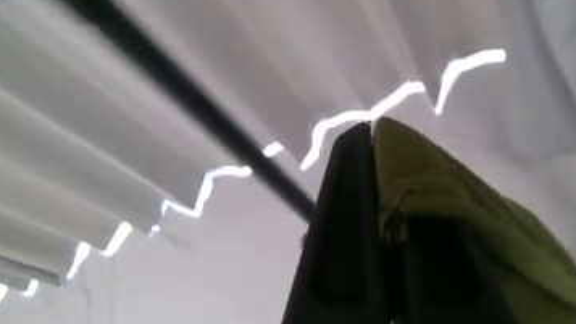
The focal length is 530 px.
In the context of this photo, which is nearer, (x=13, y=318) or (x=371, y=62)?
(x=371, y=62)

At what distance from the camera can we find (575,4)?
16.72 inches

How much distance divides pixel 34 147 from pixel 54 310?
649 millimetres

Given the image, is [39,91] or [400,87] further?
[400,87]

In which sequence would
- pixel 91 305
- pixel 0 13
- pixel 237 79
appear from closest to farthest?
pixel 0 13
pixel 237 79
pixel 91 305

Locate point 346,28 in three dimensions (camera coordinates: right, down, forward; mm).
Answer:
(142, -321, 1238)

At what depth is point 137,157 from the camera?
143.8cm

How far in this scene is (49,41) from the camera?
3.610 ft

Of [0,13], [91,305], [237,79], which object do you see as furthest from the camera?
[91,305]

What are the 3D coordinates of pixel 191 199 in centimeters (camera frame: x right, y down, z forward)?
(-28.8, 11.3, 161.1)

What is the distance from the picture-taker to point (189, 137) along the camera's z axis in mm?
1441

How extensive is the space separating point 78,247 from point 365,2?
1.178 metres

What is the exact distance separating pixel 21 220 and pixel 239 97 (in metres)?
0.730

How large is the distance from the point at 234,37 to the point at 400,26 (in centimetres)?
39.3

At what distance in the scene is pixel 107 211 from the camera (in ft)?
5.113

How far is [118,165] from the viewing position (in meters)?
1.408

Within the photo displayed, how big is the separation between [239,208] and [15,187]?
0.587m

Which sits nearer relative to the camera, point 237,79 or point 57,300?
point 237,79

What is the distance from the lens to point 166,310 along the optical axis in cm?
150.4

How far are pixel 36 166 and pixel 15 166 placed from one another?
0.047m

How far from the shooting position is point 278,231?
1.444 metres

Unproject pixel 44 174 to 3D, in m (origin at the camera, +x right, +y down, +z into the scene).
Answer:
(-0.614, 0.033, 1.370)

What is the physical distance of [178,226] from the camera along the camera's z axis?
160.8cm
